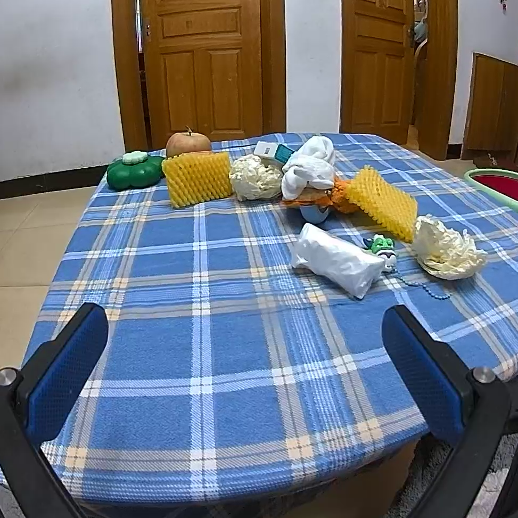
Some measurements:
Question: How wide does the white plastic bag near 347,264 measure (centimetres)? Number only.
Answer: 3.1

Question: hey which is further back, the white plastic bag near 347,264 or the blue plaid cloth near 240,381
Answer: white plastic bag

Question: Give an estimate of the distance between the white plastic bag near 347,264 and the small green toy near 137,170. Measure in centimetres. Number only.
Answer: 30.8

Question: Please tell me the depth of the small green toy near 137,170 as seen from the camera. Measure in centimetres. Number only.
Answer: 42.3

